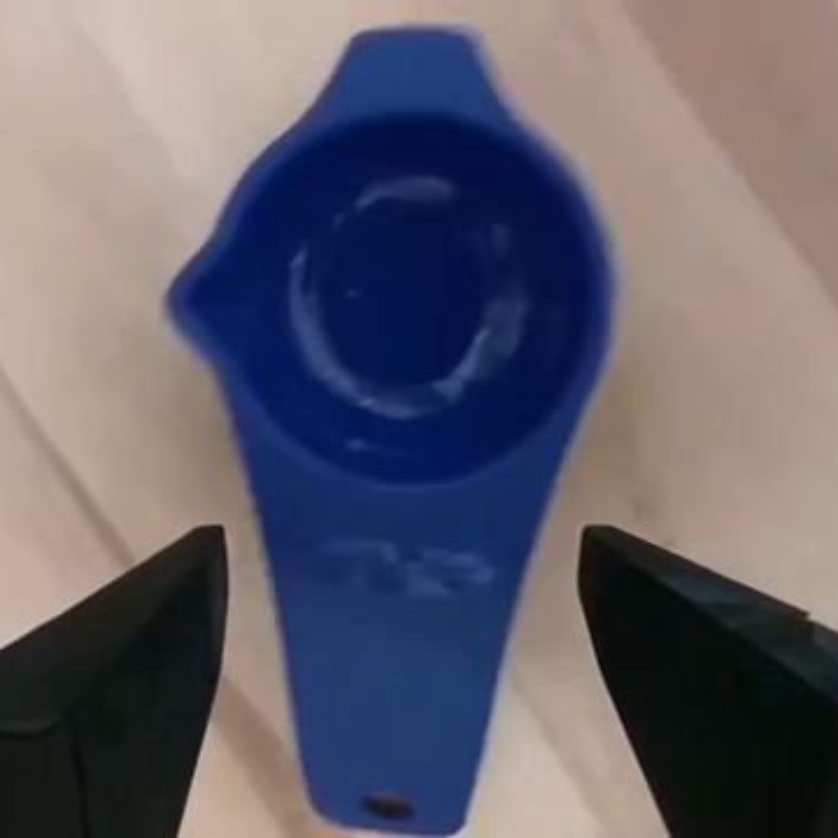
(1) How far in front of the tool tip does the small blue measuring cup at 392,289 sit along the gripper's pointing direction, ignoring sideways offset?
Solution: 1.2 centimeters
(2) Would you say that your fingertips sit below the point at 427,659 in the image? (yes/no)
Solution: no
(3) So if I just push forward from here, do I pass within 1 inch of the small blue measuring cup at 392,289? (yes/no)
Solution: no
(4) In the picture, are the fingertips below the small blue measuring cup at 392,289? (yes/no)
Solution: yes
